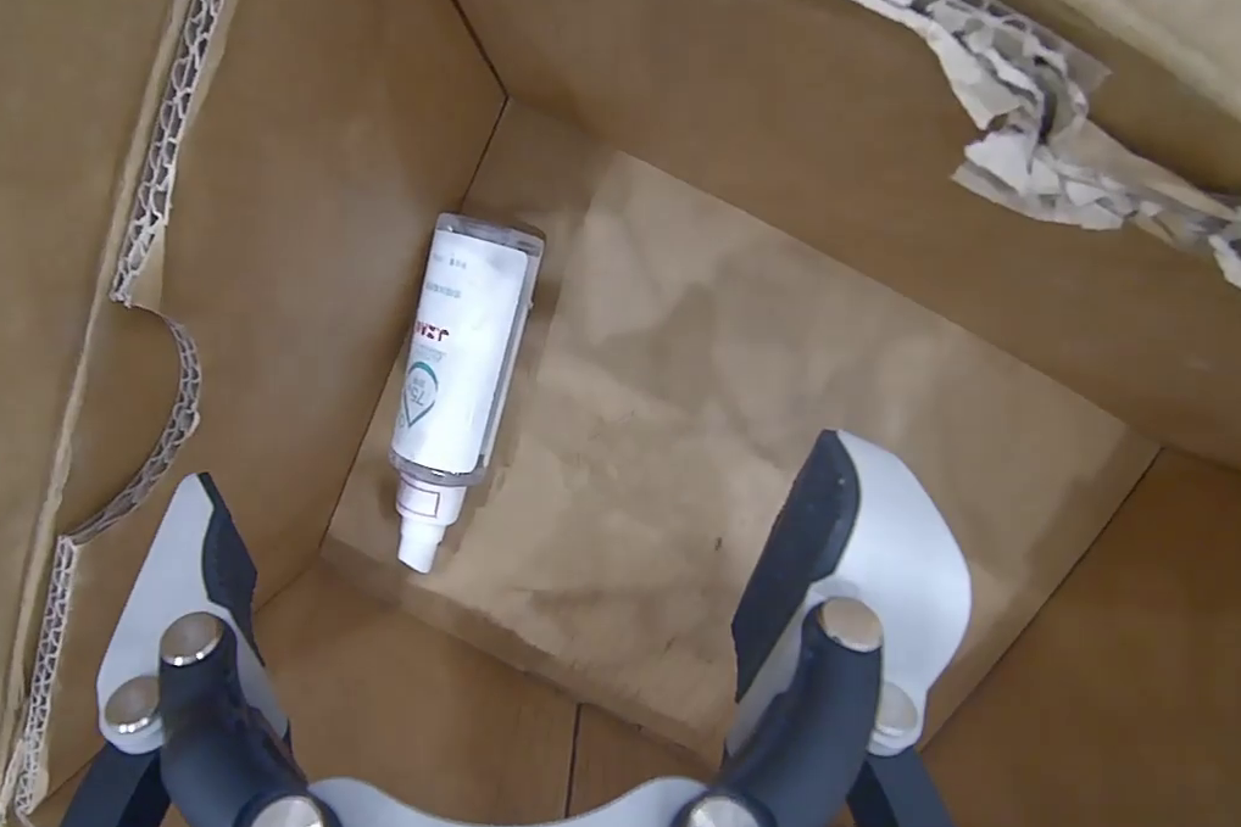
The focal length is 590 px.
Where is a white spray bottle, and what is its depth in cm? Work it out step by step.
Position in the image: (458, 372)
Opposite edges: (401, 385), (503, 408)
Size in the image = sqrt((503 - 401)^2 + (408 - 385)^2) = 105 px
Physical size: about 3.8 cm
Distance from the camera = focal length * physical size / size in the image = 590 * 3.8 / 105 = 21.4 cm
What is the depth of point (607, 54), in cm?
13.9
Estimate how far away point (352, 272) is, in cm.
17.6
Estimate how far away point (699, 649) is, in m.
0.258
